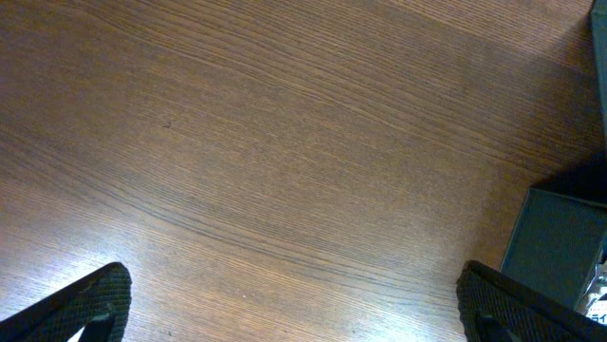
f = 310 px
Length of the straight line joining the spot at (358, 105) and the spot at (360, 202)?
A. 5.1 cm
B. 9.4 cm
B
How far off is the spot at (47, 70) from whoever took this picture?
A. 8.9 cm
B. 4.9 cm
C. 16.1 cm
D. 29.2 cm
D
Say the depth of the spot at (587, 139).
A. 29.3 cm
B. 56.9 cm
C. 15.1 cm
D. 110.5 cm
A
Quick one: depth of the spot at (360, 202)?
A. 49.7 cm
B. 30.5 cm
B
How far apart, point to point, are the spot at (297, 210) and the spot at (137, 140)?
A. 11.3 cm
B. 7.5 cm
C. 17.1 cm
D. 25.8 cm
C
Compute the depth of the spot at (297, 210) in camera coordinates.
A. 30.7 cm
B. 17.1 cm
A
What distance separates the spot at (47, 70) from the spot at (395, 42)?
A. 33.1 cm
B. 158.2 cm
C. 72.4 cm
A
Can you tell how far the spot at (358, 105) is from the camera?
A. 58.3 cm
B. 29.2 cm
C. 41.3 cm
B
